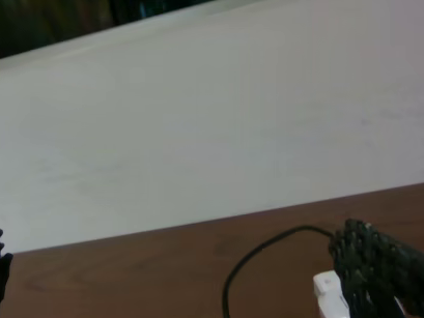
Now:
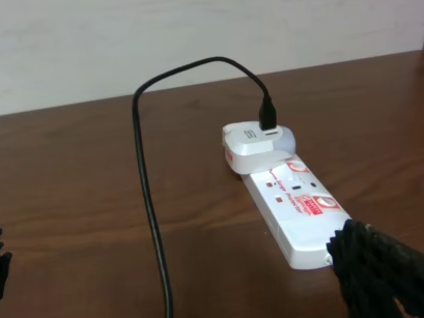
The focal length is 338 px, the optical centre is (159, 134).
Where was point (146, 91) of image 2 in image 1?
[226, 216]
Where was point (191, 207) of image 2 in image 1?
out of view
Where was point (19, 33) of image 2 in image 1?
[107, 169]
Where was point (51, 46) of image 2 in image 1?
[135, 178]
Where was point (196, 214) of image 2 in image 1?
out of view
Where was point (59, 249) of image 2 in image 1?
out of view
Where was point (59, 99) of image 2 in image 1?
[142, 226]
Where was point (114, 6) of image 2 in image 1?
[192, 141]
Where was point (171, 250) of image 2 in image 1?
out of view
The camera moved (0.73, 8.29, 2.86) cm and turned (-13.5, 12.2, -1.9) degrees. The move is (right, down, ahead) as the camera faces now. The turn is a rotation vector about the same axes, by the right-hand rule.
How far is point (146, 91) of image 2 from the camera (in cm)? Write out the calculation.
Same point in image 1: (226, 216)
Lens distortion: small
Corrected for the turn = (226, 216) rotated by (13.5, -12.2, 1.9) degrees = (151, 135)
Disparity in y = 135 - 91 = 44 px
Pixels from centre = 135 - 134 = 1 px
Depth = (focal length * move down - pixels from centre * move ahead) / disparity = (338 * 8.29 - 1 * 2.86) / 44 = (2802.02 - 2.86) / 44 = 2799.16 / 44 = 63.6 cm
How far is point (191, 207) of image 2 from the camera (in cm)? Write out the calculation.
Same point in image 1: out of view, so can't triangulate
Estimated depth ~ 34.9 cm
